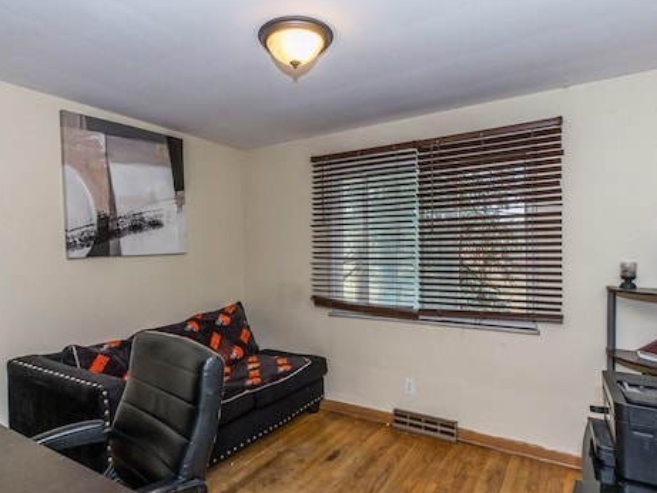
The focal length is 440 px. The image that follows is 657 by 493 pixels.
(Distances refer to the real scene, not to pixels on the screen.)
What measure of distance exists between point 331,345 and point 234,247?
4.28 ft

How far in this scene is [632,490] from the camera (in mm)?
1302

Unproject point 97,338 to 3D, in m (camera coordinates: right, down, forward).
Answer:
(-1.59, 0.63, 2.91)

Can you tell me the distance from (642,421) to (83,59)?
108 inches

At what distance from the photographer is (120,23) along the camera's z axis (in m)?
1.84

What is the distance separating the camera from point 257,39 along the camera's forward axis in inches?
78.6

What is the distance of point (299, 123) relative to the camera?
3345 mm

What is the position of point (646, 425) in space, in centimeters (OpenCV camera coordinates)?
(93, 53, 131)

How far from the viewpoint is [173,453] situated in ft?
4.44

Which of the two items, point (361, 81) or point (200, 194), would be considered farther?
point (200, 194)

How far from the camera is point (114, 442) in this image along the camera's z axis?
62.8 inches

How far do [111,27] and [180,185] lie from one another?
5.55ft

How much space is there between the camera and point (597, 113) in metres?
2.65

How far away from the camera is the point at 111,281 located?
118 inches

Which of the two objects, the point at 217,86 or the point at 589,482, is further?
the point at 217,86

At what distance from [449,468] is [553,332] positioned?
1.05 m

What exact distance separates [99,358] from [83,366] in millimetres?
99

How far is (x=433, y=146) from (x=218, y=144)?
191 centimetres

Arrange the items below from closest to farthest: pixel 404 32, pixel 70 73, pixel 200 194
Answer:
pixel 404 32
pixel 70 73
pixel 200 194

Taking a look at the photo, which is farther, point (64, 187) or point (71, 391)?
point (64, 187)

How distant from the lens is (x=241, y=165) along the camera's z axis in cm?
417

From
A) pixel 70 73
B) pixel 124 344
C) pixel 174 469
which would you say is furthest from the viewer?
pixel 124 344

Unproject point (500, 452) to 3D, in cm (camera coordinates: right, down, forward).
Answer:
(112, 135, 286)
